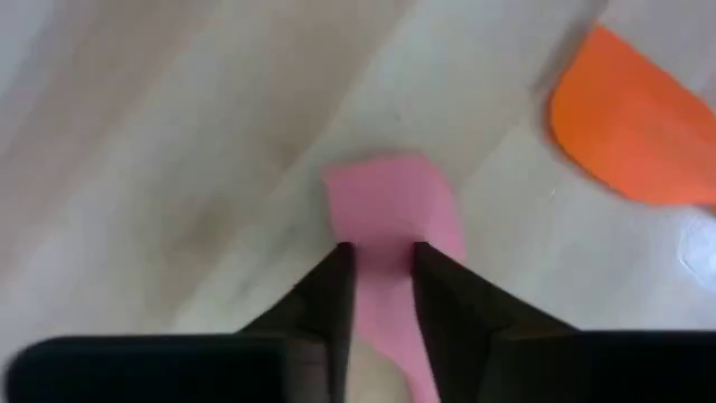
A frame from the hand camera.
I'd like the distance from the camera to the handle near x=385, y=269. 10.0 cm.
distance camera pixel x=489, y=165 9.8 cm.
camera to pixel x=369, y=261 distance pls 9.9 cm.
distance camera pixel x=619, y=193 10.4 cm.
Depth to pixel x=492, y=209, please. 10.0 cm.
